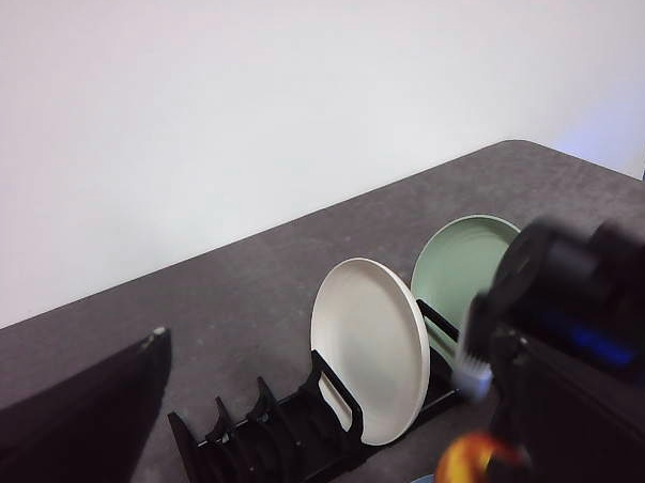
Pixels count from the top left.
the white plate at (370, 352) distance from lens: 55.2 centimetres
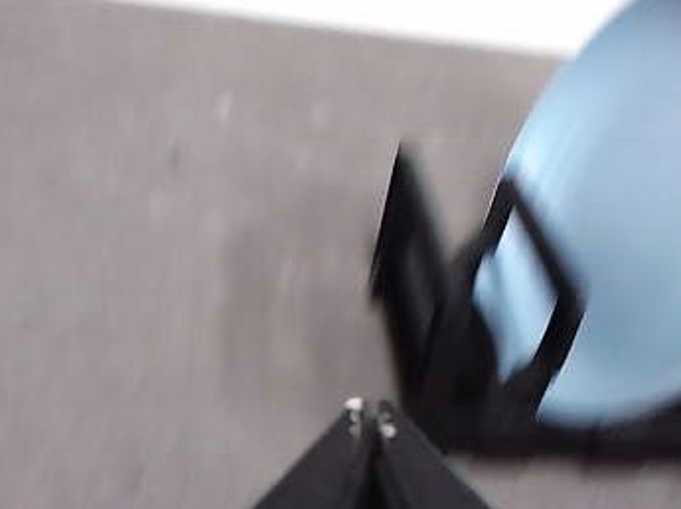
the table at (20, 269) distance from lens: 41.2 centimetres
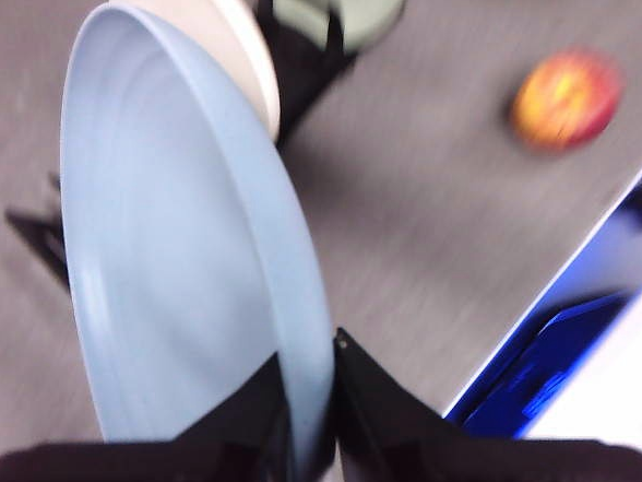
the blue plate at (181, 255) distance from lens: 20.5 centimetres
